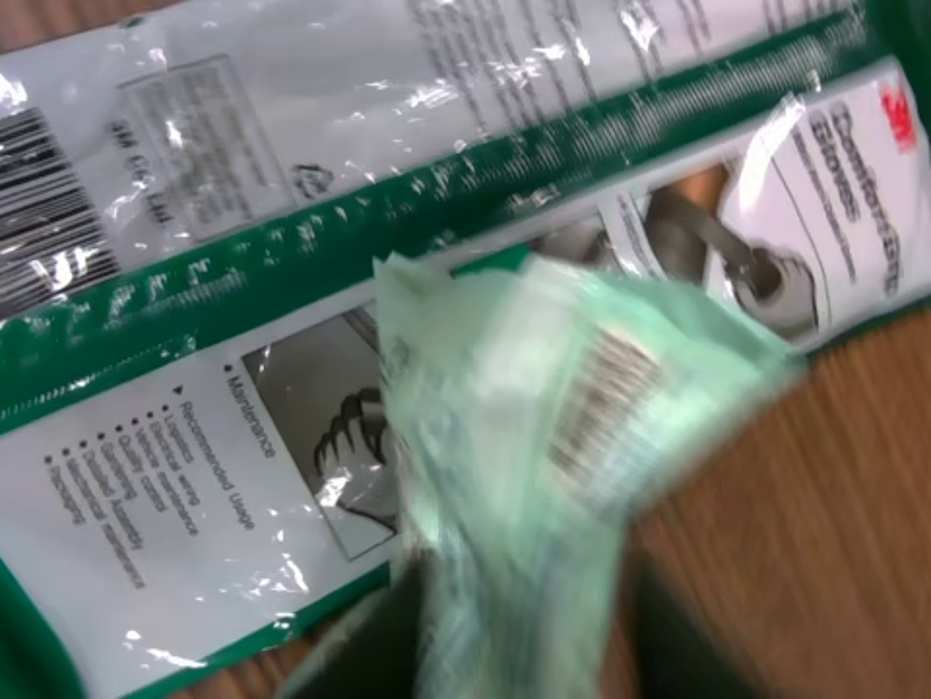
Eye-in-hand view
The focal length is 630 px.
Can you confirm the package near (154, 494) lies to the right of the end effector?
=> Nope.
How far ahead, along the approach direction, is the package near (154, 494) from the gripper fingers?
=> 35 mm.
